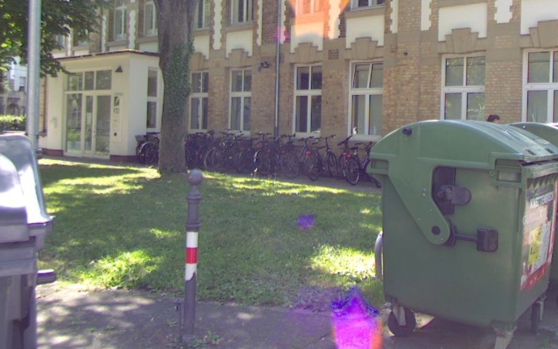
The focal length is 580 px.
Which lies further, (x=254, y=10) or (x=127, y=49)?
(x=127, y=49)

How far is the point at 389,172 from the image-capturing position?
3.84 m

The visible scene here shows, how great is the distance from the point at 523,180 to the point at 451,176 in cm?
42

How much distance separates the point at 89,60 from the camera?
70.9 ft

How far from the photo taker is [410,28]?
15.2m

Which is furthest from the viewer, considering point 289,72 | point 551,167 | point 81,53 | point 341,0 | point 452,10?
point 81,53

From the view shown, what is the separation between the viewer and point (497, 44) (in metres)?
13.8

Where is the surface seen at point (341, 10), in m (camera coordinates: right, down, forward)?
(1.83, -4.58, 16.64)

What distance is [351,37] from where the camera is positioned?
16.5m

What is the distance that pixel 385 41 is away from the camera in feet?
51.8

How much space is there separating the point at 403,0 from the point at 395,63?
1.60 metres

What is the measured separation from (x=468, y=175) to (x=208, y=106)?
1744 centimetres

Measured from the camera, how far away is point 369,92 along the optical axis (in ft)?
54.2

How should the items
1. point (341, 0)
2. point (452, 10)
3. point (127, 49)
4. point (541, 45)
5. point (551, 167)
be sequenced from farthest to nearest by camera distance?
point (127, 49), point (341, 0), point (452, 10), point (541, 45), point (551, 167)

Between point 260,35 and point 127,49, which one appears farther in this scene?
point 127,49

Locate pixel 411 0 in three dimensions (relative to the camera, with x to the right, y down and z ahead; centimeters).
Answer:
(352, -443, 1511)

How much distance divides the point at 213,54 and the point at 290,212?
13255mm

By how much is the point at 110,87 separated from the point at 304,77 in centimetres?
696

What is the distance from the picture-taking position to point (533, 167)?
3.36 meters

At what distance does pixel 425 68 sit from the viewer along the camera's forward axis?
15.1 meters

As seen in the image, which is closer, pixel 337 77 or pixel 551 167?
pixel 551 167

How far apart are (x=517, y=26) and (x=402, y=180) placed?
11421 mm

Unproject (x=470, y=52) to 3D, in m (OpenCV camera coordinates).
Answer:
(4.87, -2.97, 14.53)
